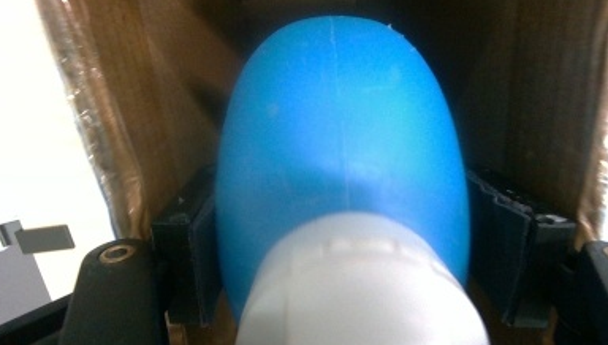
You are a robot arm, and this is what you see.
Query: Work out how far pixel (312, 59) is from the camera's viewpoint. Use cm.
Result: 7.2 cm
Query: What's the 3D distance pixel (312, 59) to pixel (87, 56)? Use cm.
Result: 4.3 cm
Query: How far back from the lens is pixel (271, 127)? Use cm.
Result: 7.2 cm
